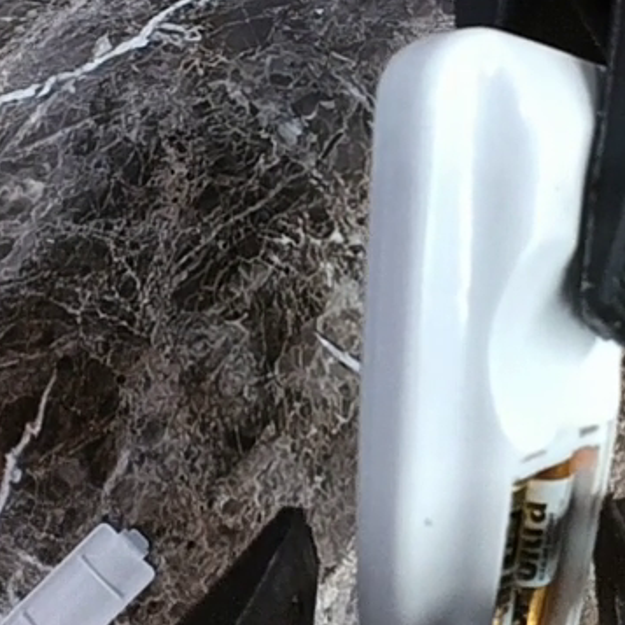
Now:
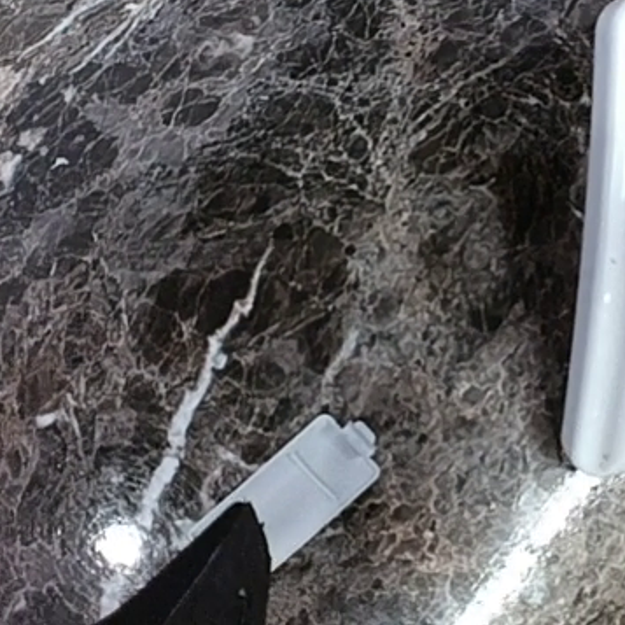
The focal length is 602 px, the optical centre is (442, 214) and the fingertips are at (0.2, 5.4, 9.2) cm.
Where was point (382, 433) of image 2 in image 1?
[155, 540]
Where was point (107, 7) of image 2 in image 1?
out of view
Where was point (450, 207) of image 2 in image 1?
[207, 340]
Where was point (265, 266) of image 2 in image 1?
[50, 393]
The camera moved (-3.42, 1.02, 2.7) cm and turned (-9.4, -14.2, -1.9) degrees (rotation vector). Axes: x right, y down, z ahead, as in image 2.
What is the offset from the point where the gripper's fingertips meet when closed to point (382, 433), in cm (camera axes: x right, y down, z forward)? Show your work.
Match in image 1: (155, 540)
Lens distortion: too large to triangulate
Depth by eye ≈ 16.3 cm
Right of the camera ≈ -1.7 cm
Down from the camera ≈ 6.2 cm
Offset = (right, down, depth) - fingertips = (-1.7, 6.2, 16.3) - (0.2, 5.4, 9.2) = (-1.9, 0.8, 7.1) cm
If I closed now, would that point be between the fingertips? no
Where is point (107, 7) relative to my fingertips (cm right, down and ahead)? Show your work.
Match in image 1: out of view, so can't triangulate
Depth by eye ≈ 18.8 cm
Right of the camera ≈ -12.2 cm
Down from the camera ≈ -7.6 cm
Offset = (right, down, depth) - fingertips = (-12.2, -7.6, 18.8) - (0.2, 5.4, 9.2) = (-12.4, -13.0, 9.6) cm
If I closed now, would that point be between the fingertips? no
